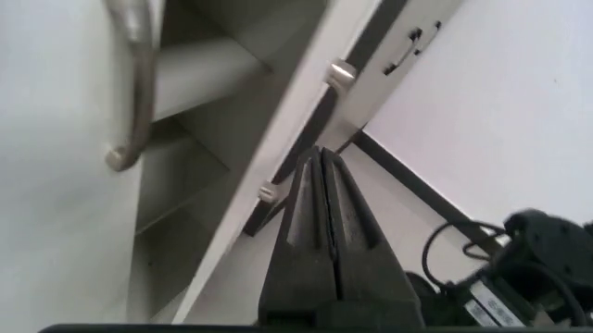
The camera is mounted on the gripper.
So how far away from us is the spot at pixel column 510, row 106 in this picture, in centimeters? Just the number.
Answer:
84.3
Is the spot at pixel column 469, row 187 located more distant from the camera compared to the spot at pixel column 548, row 22?
Answer:
Yes
The spot at pixel column 365, row 142 vs the spot at pixel column 487, row 82, which is nearer the lens?
Answer:
spot at pixel column 487, row 82
